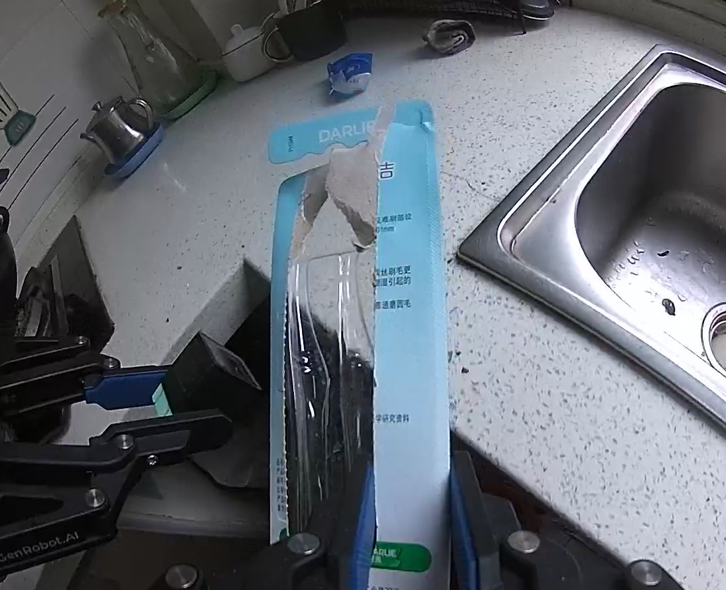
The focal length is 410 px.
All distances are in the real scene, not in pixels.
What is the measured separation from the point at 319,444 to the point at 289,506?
2.3 cm

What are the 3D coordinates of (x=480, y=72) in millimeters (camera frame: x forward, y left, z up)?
(342, -104, 222)

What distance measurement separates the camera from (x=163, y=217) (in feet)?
1.364

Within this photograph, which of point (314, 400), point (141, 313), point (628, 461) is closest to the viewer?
point (314, 400)

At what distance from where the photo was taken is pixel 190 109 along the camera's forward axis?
21.80 inches

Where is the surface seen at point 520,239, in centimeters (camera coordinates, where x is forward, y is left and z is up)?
(24.7, -10.0, 3.8)

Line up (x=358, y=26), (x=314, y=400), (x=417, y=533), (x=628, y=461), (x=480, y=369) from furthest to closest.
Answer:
(x=358, y=26)
(x=480, y=369)
(x=628, y=461)
(x=314, y=400)
(x=417, y=533)

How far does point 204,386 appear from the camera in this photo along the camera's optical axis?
0.183m

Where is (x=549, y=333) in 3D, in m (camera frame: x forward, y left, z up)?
(0.216, -0.107, -0.020)

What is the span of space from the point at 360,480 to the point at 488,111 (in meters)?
0.316

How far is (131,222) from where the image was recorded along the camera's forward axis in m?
0.445

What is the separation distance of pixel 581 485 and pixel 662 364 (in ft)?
0.273

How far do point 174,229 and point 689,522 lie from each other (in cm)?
49.3

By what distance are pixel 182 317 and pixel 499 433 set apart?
0.279 m

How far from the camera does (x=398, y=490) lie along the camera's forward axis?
10.8 centimetres

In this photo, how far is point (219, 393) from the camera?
7.45 inches

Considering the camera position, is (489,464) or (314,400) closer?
(314,400)

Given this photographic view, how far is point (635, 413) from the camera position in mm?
177

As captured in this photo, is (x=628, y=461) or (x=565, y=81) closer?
(x=628, y=461)

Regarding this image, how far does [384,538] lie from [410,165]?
128 millimetres

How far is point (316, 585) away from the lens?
0.065 m

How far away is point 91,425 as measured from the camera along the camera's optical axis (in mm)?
323

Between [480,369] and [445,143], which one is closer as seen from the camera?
[480,369]
